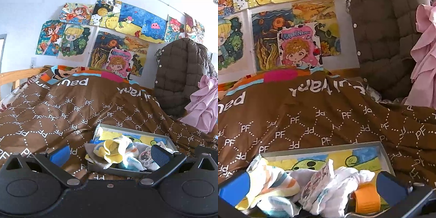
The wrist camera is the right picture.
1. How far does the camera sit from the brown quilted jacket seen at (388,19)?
73.6 cm
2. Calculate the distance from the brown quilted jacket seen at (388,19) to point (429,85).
38.8 cm
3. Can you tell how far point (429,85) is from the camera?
49.5 cm
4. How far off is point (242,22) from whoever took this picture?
106.6 cm
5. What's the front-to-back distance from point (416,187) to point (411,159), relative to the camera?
33.3 cm
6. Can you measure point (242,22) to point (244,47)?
16.3 cm
